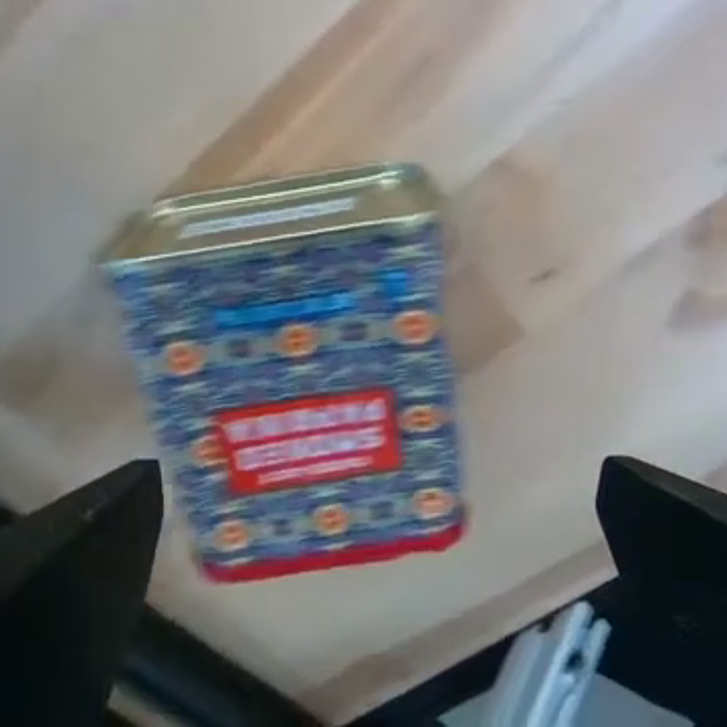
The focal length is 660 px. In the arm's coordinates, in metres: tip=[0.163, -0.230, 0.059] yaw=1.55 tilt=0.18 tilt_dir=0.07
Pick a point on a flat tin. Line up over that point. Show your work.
Flat tin: at (285, 374)
Going straight down, the gripper lands at: (373, 412)
Error right in the picture ≈ -0.016 m
Error up in the picture ≈ 0.009 m
Picture right, in the arm's axes = (cos(yaw), sin(yaw)) = (cos(1.55), sin(1.55)) = (0.021, 1.000)
Picture up, in the arm's axes = (-sin(yaw), cos(yaw)) = (-1.000, 0.021)
Move = error right × picture right + error up × picture up = -0.016 × (0.021, 1.000) + 0.009 × (-1.000, 0.021) = (-0.009, -0.016) m
Goal = tip + move = (0.163, -0.230) + (-0.009, -0.016) = (0.154, -0.246) m
Distance to move = √((-0.009)² + (-0.016)²) = 0.018 m
Already lined up (within 0.02 m)? 0.018 < 0.02, so yes
